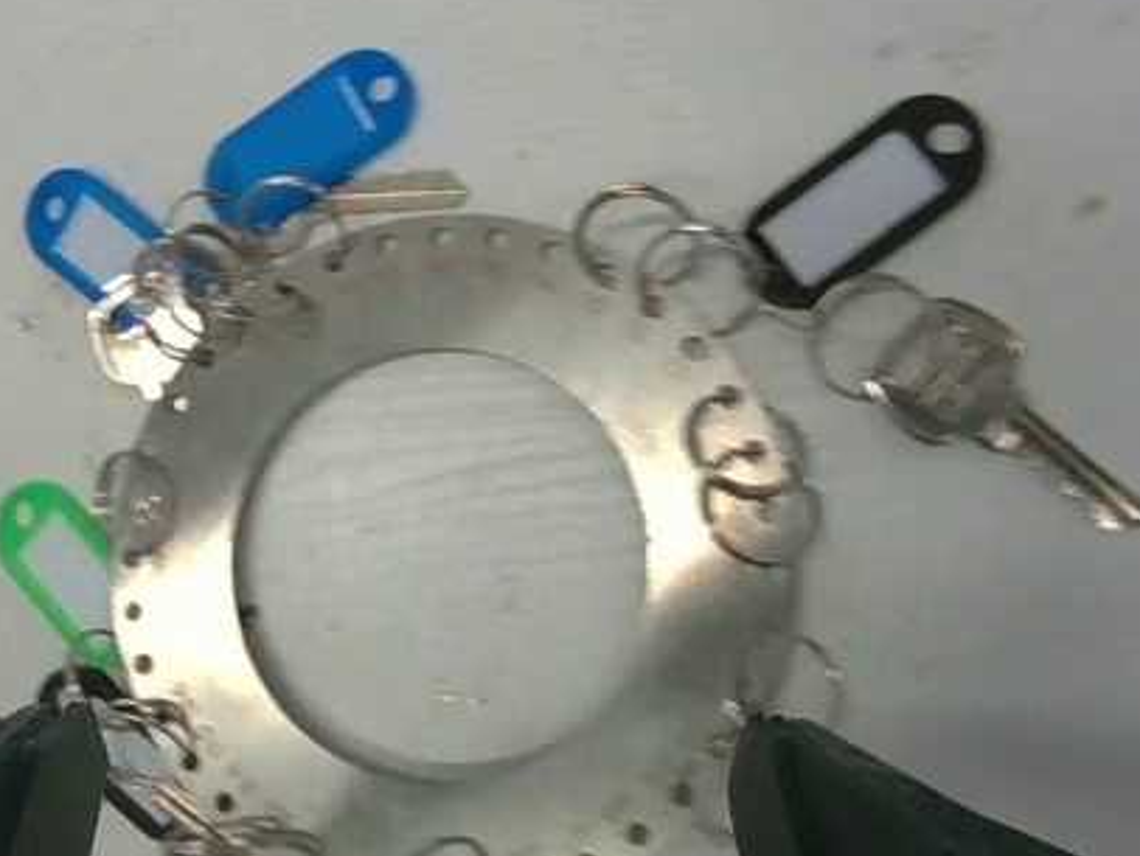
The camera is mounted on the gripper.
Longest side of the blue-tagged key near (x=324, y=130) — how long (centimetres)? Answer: 4.7
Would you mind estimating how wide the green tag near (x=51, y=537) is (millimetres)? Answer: 22
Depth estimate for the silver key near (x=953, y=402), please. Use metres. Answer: 0.219
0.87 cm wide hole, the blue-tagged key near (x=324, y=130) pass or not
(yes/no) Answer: no
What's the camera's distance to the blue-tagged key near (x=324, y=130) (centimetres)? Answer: 24.9
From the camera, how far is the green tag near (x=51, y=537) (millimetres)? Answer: 271
